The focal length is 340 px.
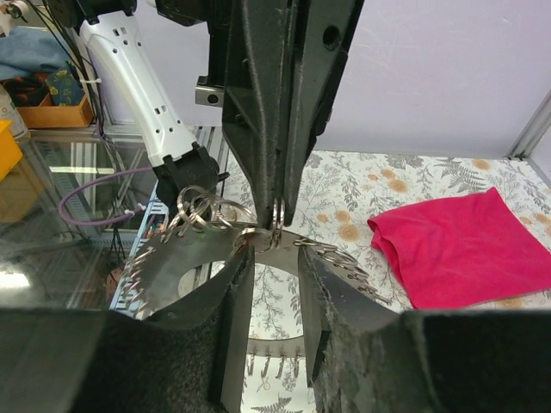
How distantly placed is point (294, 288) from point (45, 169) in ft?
1.812

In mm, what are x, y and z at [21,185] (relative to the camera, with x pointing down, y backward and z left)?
(-48, -634, 490)

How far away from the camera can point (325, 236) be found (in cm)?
59.1

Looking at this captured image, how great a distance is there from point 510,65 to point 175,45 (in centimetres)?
69.8

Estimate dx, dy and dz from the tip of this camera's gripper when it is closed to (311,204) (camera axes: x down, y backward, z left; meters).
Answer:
(-0.030, -0.494, -0.063)

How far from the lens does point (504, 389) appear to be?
29 millimetres

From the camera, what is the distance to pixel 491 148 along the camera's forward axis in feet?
2.786

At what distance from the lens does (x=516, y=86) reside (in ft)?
2.403

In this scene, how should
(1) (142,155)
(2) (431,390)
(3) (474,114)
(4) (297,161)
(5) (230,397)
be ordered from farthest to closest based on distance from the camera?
(3) (474,114), (1) (142,155), (4) (297,161), (5) (230,397), (2) (431,390)

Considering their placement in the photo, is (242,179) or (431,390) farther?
(242,179)

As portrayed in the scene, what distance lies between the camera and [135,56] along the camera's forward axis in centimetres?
43.2

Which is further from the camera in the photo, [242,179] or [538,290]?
[242,179]

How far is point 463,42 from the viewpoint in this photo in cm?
66.8

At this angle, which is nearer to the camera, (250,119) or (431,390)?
(431,390)

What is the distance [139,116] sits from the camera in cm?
45.2

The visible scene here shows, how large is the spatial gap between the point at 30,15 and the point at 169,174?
99.2 cm

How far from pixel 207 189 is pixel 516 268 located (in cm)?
51.4

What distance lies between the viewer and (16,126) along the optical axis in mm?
680

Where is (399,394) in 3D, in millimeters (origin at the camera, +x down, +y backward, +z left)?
(21, -38, -14)

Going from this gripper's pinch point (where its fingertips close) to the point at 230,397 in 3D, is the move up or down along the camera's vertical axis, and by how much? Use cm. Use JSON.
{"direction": "down", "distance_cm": 2.8}

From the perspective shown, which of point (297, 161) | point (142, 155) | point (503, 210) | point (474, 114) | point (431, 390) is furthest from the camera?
point (474, 114)

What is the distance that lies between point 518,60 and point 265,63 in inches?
31.29

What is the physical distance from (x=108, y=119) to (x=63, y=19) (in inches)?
15.51

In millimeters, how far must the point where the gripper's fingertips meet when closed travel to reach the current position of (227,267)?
39

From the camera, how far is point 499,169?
762mm

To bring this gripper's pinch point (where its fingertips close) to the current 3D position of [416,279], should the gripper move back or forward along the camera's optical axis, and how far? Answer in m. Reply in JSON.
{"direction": "forward", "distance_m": 0.363}

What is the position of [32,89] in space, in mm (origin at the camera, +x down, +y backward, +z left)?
(-270, -744, 550)
